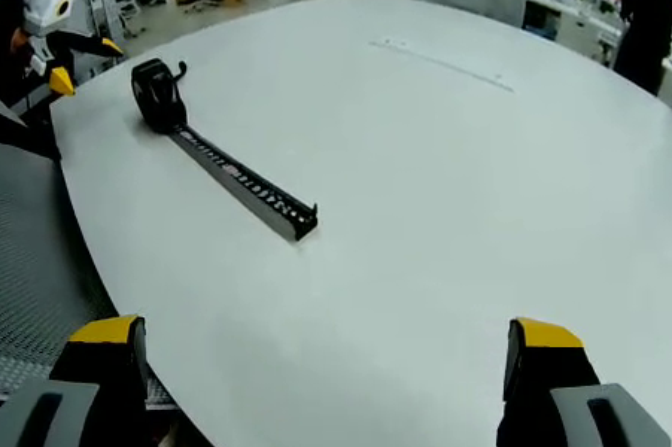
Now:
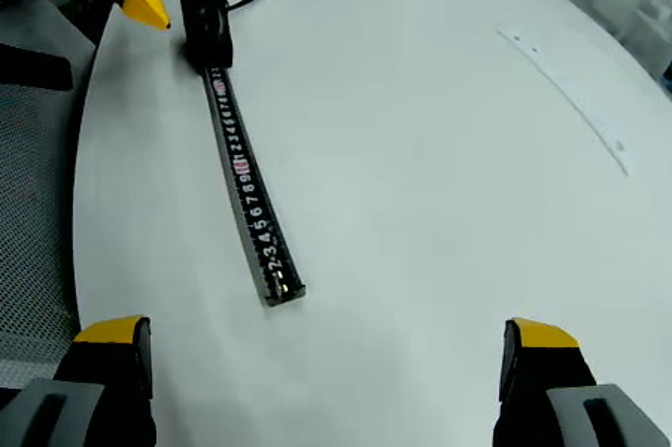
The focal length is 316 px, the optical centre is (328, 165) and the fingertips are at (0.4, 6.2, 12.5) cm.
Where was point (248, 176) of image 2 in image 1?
[239, 173]
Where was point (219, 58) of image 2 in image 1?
[176, 118]
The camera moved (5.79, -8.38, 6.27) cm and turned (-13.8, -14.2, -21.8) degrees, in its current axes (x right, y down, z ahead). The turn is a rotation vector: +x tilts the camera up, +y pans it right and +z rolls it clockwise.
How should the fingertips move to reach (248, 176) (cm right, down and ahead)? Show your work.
Match in image 1: (239, 173)
Lens distortion: small
With the camera's turn undone = (239, 173) rotated by (13.8, 14.2, 21.8) degrees = (334, 79)
Parallax in y = 79 - 176 = -97 px
Pixels from centre = 79 - 165 = -86 px
Depth = (focal length · move down - pixels from centre · move ahead) / parallax = (316 · (-8.38) - (-86) · 6.27) / (-97) = (-2648.08 - (-539.22)) / (-97) = -2108.86 / (-97) = 21.7 cm
Right of the camera ≈ -5.7 cm
Down from the camera ≈ 0.8 cm
Offset = (right, down, depth) - fingertips = (-5.7, 0.8, 21.7) - (0.4, 6.2, 12.5) = (-6.1, -5.4, 9.2) cm
Would the fingertips close on that exact spot? no
